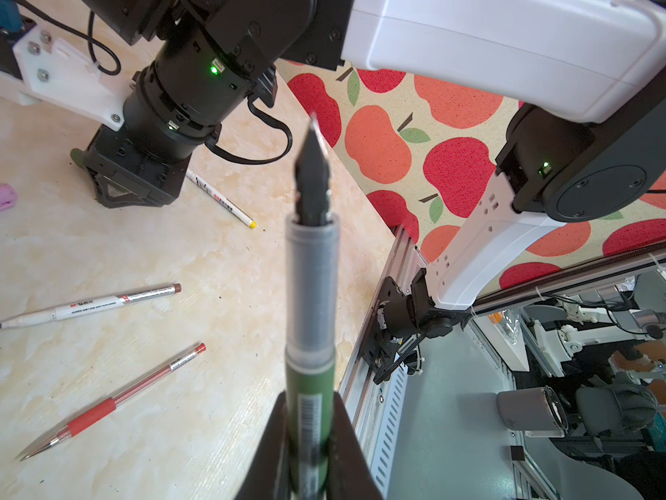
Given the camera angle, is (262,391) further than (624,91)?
Yes

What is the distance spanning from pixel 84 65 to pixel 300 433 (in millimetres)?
277

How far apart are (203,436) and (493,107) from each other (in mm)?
700

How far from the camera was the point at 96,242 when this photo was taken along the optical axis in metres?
0.248

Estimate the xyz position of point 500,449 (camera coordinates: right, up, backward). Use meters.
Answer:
(0.370, -0.417, -0.673)

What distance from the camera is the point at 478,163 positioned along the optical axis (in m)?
0.647

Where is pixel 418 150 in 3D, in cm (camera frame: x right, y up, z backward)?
(19.5, 21.9, -67.3)

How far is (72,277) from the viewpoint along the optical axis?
8.88 inches

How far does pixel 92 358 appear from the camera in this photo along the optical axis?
0.217 m

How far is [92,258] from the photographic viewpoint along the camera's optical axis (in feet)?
0.791

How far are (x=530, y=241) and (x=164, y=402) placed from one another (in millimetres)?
388

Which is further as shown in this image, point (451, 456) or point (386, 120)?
point (386, 120)

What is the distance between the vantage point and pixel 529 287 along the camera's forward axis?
72.7cm

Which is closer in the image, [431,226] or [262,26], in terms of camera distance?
[262,26]

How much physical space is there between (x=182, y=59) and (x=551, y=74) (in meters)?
0.233

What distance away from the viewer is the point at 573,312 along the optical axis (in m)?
1.138

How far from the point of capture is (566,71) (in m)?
0.186
